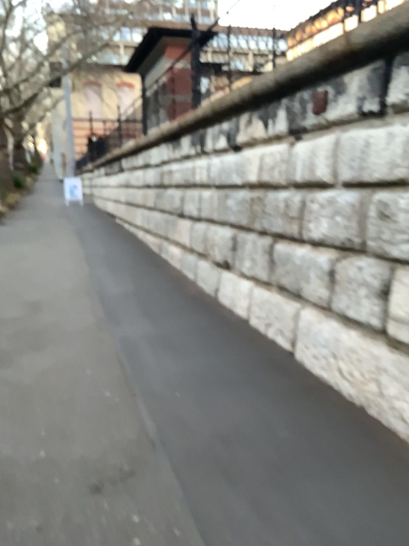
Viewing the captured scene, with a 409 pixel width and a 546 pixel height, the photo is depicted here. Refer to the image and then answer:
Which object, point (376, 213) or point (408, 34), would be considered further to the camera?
point (376, 213)

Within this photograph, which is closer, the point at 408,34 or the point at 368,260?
the point at 408,34

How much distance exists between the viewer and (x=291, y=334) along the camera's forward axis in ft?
15.0

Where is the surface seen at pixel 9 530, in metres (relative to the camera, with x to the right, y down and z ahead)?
(-0.83, 1.09, 2.29)

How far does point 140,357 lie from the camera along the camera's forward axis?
176 inches

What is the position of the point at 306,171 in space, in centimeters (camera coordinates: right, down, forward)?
(84, -84, 442)

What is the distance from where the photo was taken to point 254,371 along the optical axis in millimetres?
4110

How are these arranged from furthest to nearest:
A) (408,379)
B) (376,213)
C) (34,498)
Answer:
(376,213), (408,379), (34,498)

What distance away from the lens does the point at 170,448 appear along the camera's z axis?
2.92 meters

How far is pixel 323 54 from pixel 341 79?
0.23 metres

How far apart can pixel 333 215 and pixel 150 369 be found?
5.97 ft

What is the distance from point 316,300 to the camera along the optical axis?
4206mm

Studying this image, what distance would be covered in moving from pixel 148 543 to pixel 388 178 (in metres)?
2.45

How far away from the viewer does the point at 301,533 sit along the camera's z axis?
2208 mm

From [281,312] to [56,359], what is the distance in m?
2.00

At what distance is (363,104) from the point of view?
3.62 metres

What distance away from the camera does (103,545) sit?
2.16 meters

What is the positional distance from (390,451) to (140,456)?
1.35 meters

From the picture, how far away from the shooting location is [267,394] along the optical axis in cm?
367

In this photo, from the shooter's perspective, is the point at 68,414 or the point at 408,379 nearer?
the point at 408,379

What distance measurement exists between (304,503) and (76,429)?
4.80 feet

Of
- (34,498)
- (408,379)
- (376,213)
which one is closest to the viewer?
(34,498)

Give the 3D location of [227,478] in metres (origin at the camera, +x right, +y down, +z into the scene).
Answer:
(0.11, 1.01, 2.62)
